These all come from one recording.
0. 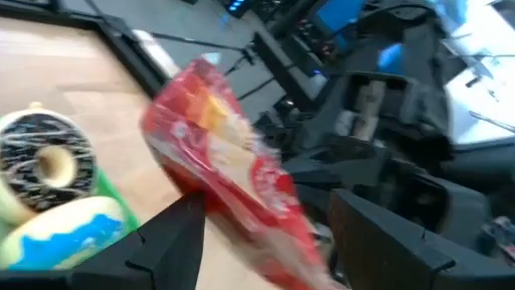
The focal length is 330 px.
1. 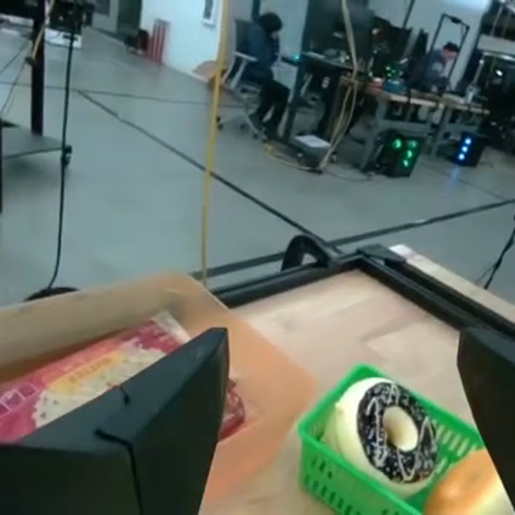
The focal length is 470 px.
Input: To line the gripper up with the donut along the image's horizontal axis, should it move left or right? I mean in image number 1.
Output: right
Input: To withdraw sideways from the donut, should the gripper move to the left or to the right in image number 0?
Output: right
